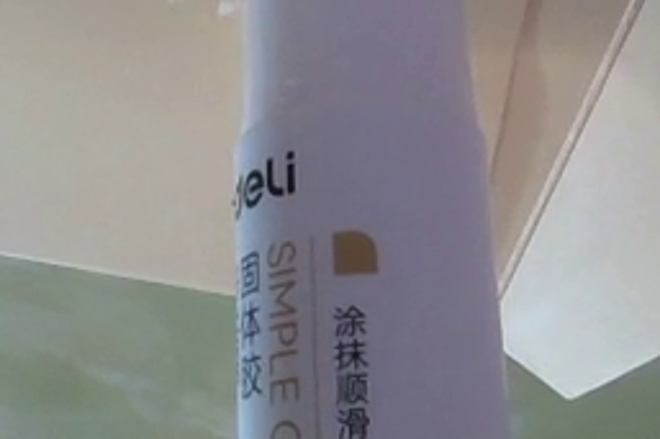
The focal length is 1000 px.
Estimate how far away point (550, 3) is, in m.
0.115
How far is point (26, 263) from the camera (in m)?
0.149
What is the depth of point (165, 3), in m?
0.115
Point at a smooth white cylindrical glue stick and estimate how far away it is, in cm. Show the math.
Position in the image: (373, 386)
Edges: (239, 357), (501, 350)
Size in pixels = √((501 − 239)² + (357 − 350)²) = 262 px
Real size ≈ 2.3 cm
Distance from the camera = focal length × real size ÷ size in pixels = 1000 × 2.3 ÷ 262 = 8.8 cm
